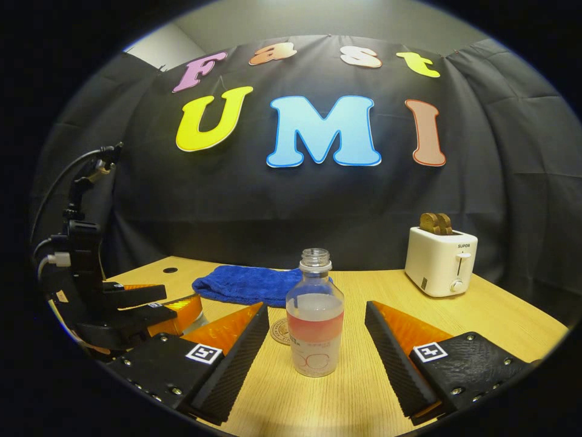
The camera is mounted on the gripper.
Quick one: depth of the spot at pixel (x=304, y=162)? 58.7 cm
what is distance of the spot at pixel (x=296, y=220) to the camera 61.3 cm
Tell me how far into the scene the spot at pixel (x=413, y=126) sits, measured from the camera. 50.0 cm
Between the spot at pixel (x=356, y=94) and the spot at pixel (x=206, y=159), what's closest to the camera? The spot at pixel (x=356, y=94)
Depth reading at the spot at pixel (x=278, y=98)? 59.0 cm
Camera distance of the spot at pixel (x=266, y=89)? 60.2 cm
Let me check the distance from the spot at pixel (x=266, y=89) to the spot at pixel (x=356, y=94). 34.5 cm
